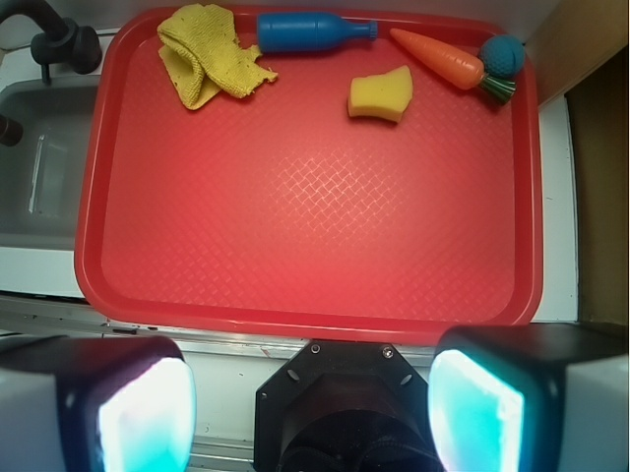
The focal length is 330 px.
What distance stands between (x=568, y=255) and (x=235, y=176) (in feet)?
1.07

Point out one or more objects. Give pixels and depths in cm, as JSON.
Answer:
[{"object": "cloth", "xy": [209, 51], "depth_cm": 29.0}]

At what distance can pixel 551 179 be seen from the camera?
0.30 m

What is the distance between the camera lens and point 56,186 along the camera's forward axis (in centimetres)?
32.0

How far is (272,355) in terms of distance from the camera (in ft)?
0.95

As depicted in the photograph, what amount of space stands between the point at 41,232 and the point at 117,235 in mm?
96

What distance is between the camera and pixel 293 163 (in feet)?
0.98

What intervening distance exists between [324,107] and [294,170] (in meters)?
0.07

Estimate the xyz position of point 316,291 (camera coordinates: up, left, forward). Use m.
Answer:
(-0.045, -0.015, 0.287)

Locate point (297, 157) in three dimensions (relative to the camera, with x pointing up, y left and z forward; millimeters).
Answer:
(77, 1, 299)

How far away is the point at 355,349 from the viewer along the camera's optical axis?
0.27m

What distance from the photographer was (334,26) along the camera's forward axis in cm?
28.4

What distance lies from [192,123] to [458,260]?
27.7 centimetres

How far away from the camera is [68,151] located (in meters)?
0.32

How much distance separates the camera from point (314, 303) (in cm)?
28.6
